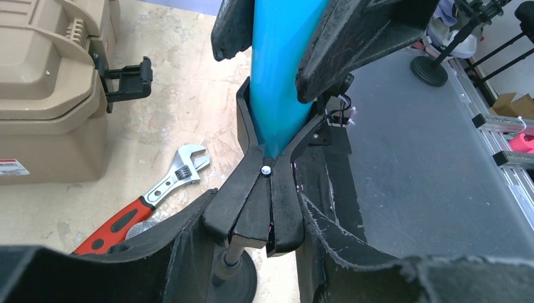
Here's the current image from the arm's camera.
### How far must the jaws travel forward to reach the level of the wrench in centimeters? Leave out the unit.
17.3

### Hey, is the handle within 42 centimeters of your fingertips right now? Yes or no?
yes

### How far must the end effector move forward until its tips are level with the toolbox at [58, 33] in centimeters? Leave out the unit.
17.8

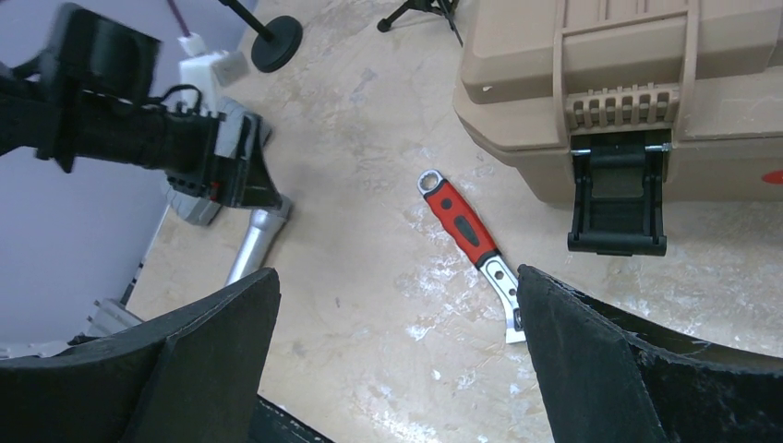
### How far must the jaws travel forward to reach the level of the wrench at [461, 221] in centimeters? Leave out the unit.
21.0

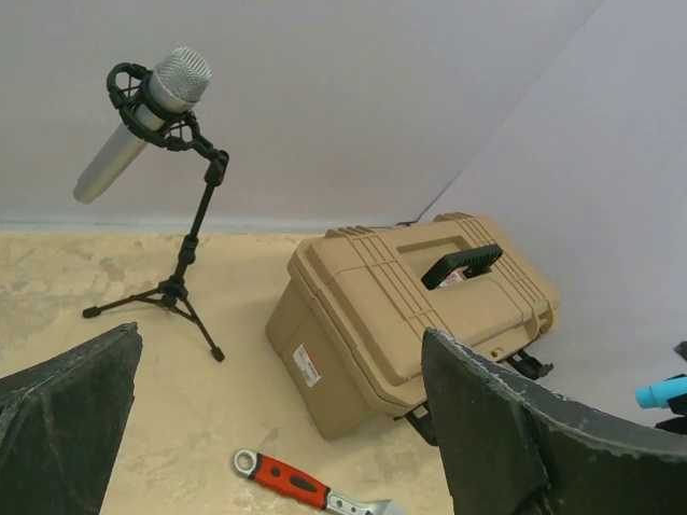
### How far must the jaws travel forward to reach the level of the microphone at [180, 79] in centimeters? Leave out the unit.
32.0

